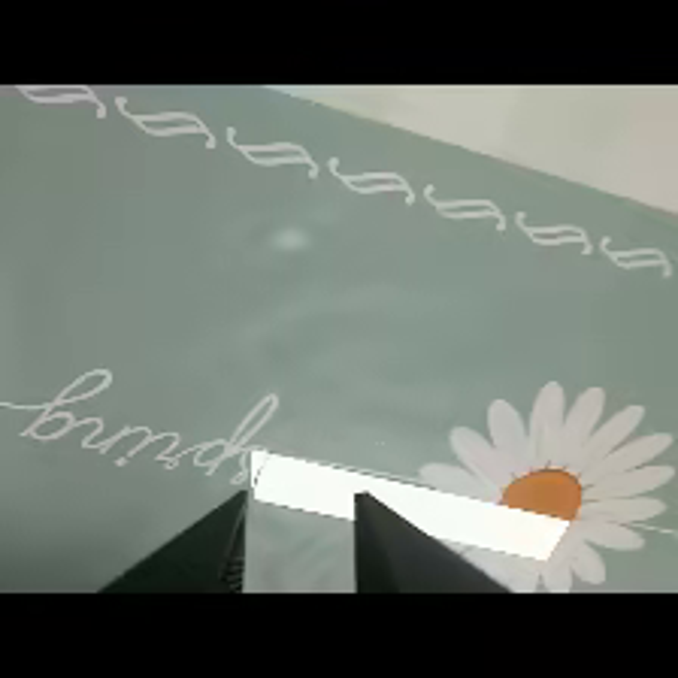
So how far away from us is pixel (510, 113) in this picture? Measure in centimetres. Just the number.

24.3

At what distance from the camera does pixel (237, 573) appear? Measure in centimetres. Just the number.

18.1

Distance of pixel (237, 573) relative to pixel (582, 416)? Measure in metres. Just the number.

0.185

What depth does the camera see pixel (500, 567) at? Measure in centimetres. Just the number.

33.5

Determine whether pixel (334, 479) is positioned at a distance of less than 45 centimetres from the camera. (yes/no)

Yes.

